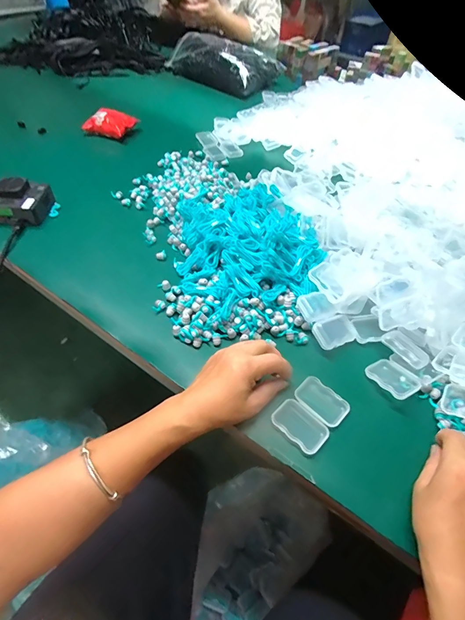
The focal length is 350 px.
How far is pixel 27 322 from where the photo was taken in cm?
122.6

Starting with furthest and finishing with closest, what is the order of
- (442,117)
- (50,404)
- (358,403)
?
(50,404), (442,117), (358,403)

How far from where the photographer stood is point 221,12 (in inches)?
49.05

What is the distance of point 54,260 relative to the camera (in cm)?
57.3

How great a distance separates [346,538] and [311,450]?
426 mm

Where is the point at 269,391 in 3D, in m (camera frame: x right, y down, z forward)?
(0.039, 0.087, 0.371)

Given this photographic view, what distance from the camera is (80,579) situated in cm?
42.7

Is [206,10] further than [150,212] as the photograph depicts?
Yes

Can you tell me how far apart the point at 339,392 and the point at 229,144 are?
1.964ft

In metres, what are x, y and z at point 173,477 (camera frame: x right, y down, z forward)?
(-0.100, 0.282, 0.583)

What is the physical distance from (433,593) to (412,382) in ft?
0.653

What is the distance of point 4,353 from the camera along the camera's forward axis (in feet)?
3.907

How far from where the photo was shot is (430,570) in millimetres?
270

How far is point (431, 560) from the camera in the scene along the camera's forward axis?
0.890 ft

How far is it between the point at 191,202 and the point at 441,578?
517mm

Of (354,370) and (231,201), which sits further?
(231,201)

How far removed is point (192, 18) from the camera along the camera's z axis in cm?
127.6

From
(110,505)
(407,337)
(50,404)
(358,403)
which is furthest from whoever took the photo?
(50,404)

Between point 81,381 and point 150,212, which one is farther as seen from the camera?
point 81,381

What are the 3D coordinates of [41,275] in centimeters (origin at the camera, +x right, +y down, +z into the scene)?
(-30.9, -5.6, 56.1)

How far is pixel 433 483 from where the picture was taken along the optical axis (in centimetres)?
29.7

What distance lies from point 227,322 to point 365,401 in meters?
0.185

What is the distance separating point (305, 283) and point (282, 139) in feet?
1.505
